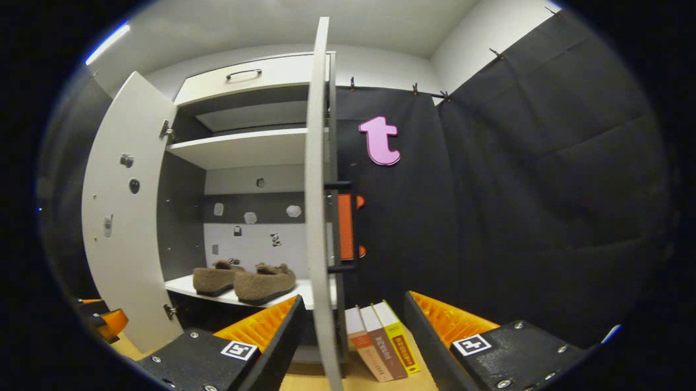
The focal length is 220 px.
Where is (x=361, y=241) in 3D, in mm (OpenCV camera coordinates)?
(55, 218, 862)

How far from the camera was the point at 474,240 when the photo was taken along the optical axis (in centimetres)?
79.4

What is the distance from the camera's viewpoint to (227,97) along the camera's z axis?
0.487 m

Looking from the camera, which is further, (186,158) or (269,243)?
(269,243)

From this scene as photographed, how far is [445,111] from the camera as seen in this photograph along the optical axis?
3.344 ft

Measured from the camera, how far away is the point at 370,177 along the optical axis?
0.923m

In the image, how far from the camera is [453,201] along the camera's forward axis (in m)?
0.902

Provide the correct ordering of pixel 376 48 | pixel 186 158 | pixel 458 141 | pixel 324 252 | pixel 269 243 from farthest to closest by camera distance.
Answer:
pixel 376 48
pixel 458 141
pixel 269 243
pixel 186 158
pixel 324 252

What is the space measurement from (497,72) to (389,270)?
1124mm

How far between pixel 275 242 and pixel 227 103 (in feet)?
1.845

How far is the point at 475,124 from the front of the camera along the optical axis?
0.814m

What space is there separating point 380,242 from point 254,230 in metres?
0.507

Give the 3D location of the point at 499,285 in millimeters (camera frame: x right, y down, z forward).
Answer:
(597, 405, 604)

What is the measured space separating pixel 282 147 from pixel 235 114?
254 millimetres

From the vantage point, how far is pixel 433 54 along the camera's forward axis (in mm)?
1809

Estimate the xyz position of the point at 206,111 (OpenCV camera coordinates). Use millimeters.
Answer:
(-468, -315, 535)

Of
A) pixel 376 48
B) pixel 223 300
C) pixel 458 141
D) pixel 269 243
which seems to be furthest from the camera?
pixel 376 48

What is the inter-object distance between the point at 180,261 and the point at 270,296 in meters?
0.373

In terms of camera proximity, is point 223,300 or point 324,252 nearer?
point 324,252

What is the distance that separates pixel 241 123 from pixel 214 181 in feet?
0.916

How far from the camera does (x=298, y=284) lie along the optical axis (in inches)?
22.94

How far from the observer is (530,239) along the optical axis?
0.523 meters

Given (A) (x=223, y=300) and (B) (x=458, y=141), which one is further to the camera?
(B) (x=458, y=141)
